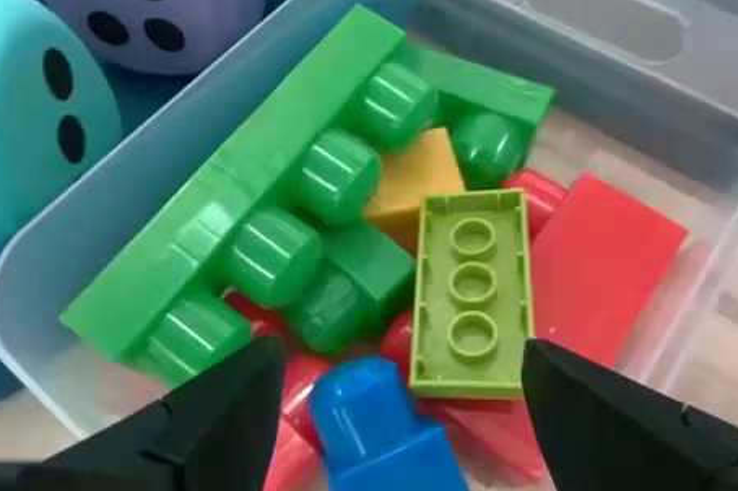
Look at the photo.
Aligning the claw with the red brick located at (607, 239) in the tool frame takes 6.9 cm to the right and 0.5 cm up.
Measured from the fingertips, the long green brick located at (267, 217) is 6.2 cm away.
The horizontal offset in the image from the tool tip to the lime-green brick located at (473, 295) is 2.4 cm to the right.
To reach the yellow brick located at (421, 184), the hand has to go right.
Centering the claw on the blue brick located at (379, 444) means moving it 0.4 cm to the left and 3.6 cm down.
The forward distance from the fingertips along the gripper's pointing direction to the red brick located at (607, 239) is 6.3 cm.
